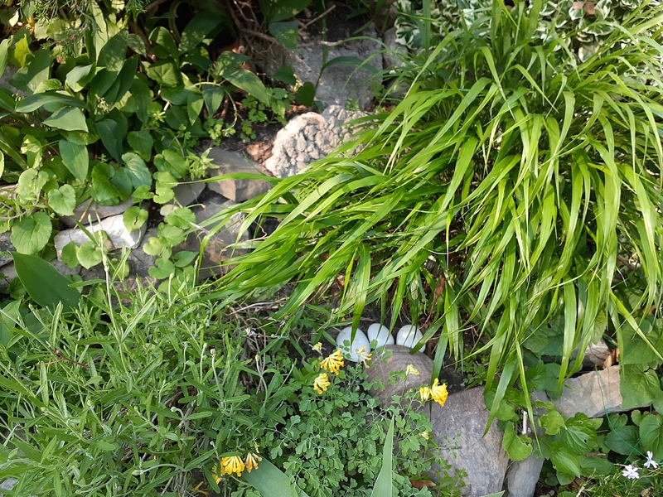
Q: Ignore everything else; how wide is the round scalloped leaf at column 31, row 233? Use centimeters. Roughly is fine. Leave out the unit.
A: 6
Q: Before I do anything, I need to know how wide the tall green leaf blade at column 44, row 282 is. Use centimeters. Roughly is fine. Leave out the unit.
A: 5
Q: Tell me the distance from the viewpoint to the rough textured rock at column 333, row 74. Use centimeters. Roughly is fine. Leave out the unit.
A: 119
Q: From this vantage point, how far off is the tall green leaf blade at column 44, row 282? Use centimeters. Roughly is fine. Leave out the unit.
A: 92
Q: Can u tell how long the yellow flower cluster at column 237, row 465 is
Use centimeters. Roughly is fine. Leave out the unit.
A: 5
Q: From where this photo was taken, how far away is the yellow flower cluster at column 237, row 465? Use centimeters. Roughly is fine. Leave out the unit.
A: 76
